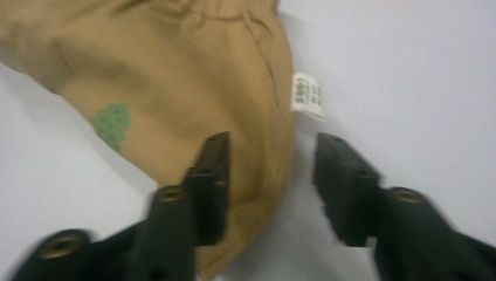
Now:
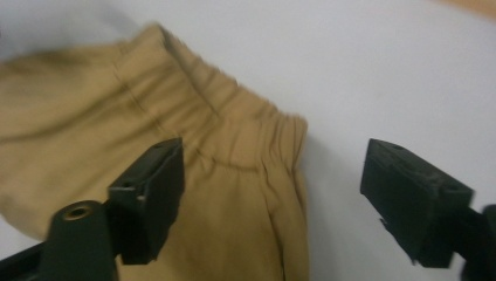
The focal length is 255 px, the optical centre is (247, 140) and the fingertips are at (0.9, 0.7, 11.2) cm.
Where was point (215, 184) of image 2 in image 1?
[207, 33]
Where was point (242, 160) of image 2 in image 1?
[228, 12]
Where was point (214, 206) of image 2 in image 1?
[209, 50]
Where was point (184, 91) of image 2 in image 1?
out of view
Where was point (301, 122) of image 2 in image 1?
out of view
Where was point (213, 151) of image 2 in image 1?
[202, 9]
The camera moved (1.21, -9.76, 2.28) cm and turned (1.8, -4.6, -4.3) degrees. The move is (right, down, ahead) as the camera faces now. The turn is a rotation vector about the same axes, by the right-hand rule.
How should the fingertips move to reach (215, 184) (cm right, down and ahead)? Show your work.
In image 1: (207, 33)
Lens distortion: small
Corrected for the turn = (207, 33) rotated by (-1.8, 4.6, 4.3) degrees = (236, 41)
Disparity in y = 41 − 184 = -143 px
Pixels from centre = 41 − 140 = -99 px
Depth = (focal length × move down − pixels from centre × move ahead) / disparity = (255 × (-9.76) − (-99) × 2.28) / (-143) = (-2488.8 − (-225.72)) / (-143) = -2263.08 / (-143) = 15.8 cm
Right of the camera = (x − centre x) × depth / focal length = (215 − 247) × 15.8 / 255 = -2.0 cm
Down from the camera = (y − centre y) × depth / focal length = (184 − 140) × 15.8 / 255 = 2.7 cm
From the fingertips = (right, down, depth) − fingertips = (-2.0, 2.7, 15.8) − (0.9, 0.7, 11.2) = (-2.9, 2.0, 4.6) cm
Is that point where the fingertips would close? no
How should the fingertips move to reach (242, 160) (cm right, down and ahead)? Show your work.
In image 1: (228, 12)
Lens distortion: small
Corrected for the turn = (228, 12) rotated by (-1.8, 4.6, 4.3) degrees = (258, 22)
Disparity in y = 22 − 160 = -138 px
Pixels from centre = 22 − 140 = -118 px
Depth = (focal length × move down − pixels from centre × move ahead) / disparity = (255 × (-9.76) − (-118) × 2.28) / (-138) = (-2488.8 − (-269.04)) / (-138) = -2219.76 / (-138) = 16.1 cm
Right of the camera = (x − centre x) × depth / focal length = (242 − 247) × 16.1 / 255 = -0.3 cm
Down from the camera = (y − centre y) × depth / focal length = (160 − 140) × 16.1 / 255 = 1.3 cm
From the fingertips = (right, down, depth) − fingertips = (-0.3, 1.3, 16.1) − (0.9, 0.7, 11.2) = (-1.2, 0.6, 4.9) cm
Is that point where the fingertips would close? no
